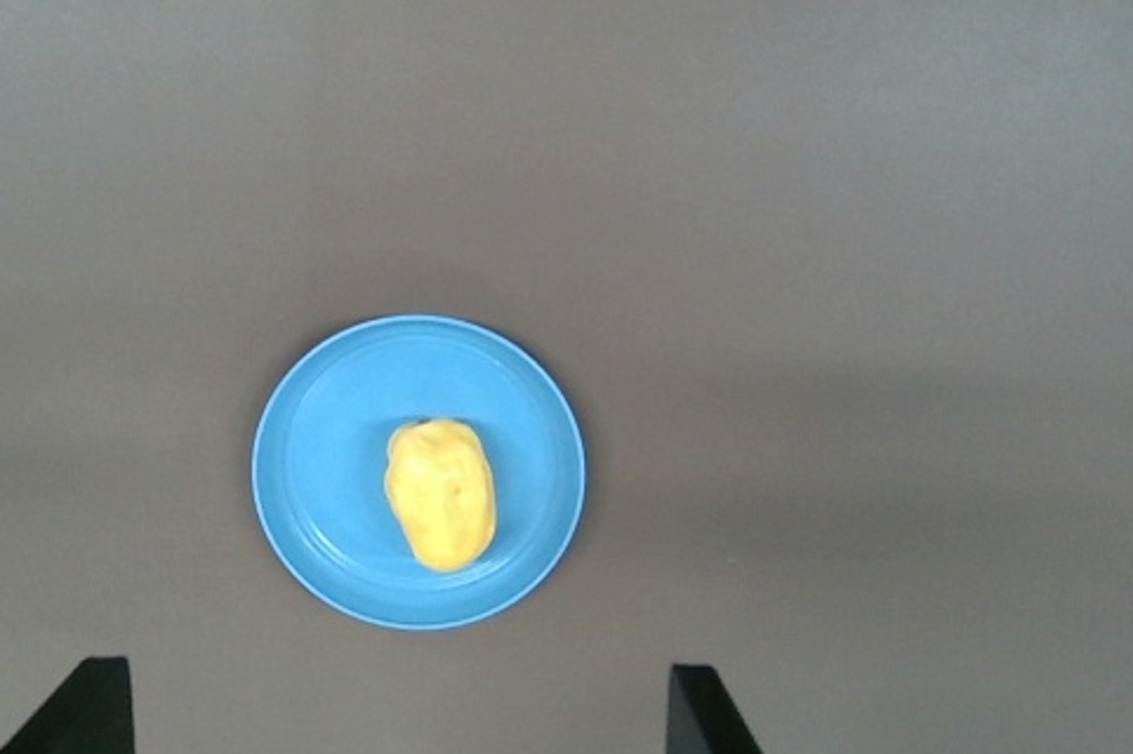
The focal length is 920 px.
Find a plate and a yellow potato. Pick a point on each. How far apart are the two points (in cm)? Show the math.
Plate: pixel (385, 373), depth: about 54.3 cm
Yellow potato: pixel (439, 479), depth: about 50.9 cm
Gap across the image: about 6.7 cm
Depth gap = 54.3 - 50.9 = 3.4 cm
Distance = sqrt(gap across the image^2 + depth gap^2) = sqrt(6.7^2 + 3.4^2) = 7.5 cm
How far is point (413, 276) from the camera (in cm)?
53.8
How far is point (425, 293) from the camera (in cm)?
54.0
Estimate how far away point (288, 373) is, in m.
0.541
